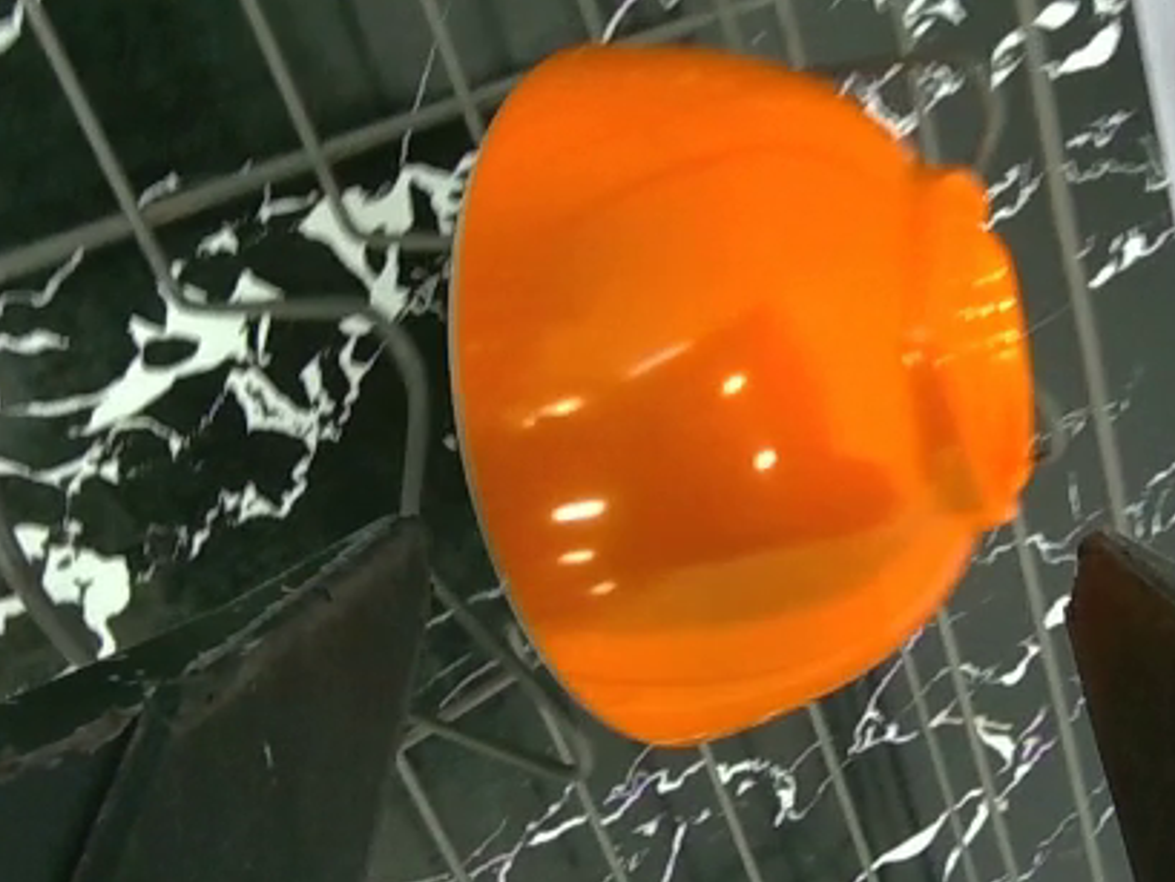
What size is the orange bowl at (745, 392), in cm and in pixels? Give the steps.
True span ~ 10.0 cm
Opposite edges: (697, 49), (785, 710)
Span in the image = sqrt((785 - 697)**2 + (710 - 49)**2) = 667 px
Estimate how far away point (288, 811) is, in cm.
10.7
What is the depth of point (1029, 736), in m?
0.366
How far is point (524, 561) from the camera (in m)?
0.141
